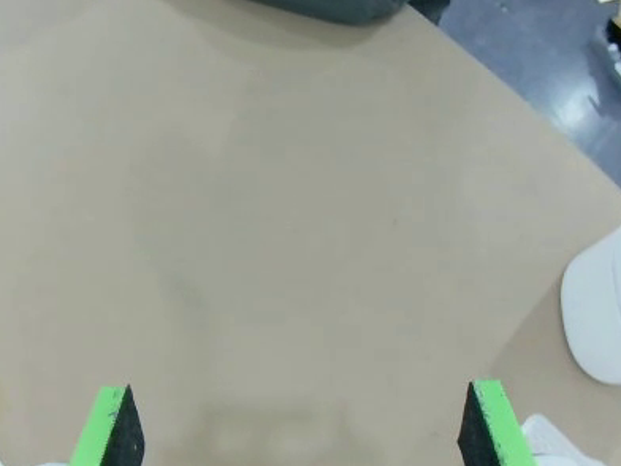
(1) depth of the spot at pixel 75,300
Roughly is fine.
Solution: 0.45 m
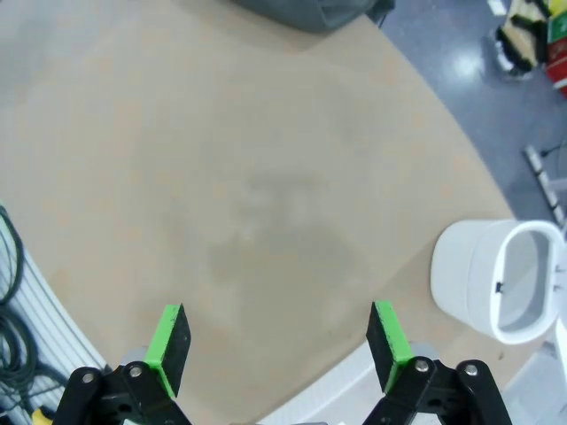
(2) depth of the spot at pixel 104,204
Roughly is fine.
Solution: 0.37 m
